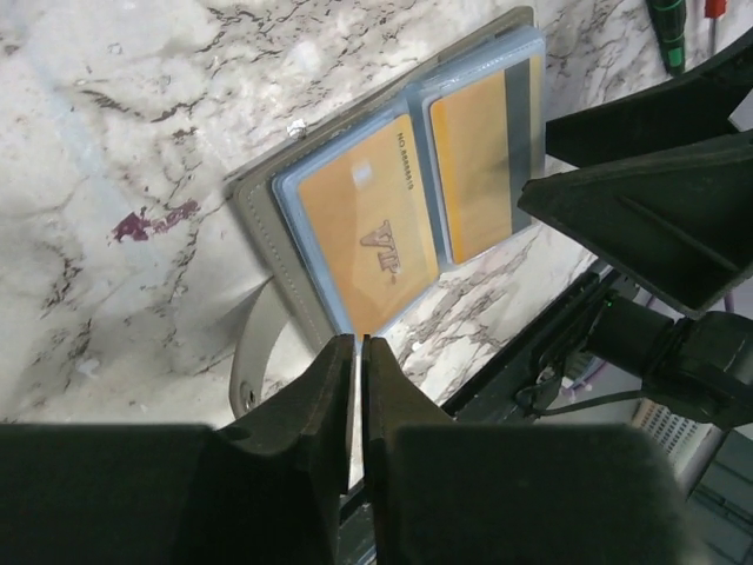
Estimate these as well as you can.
Operator: From the tips of the fingers, how far forward along the approach axis is the gold credit card seen at (365, 200)?
1: 33.3 centimetres
2: 10.2 centimetres
3: 5.6 centimetres
4: 18.4 centimetres
Robot: 3
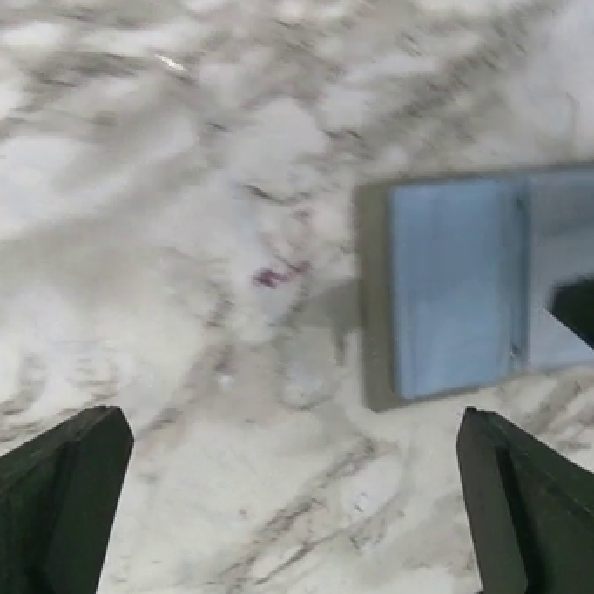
Operator: From the tips of the fingers, how far forward along the approach axis is the card holder seen at (467, 256)?
1: 14.2 centimetres
2: 8.4 centimetres
3: 5.0 centimetres
4: 23.9 centimetres
Robot: 1
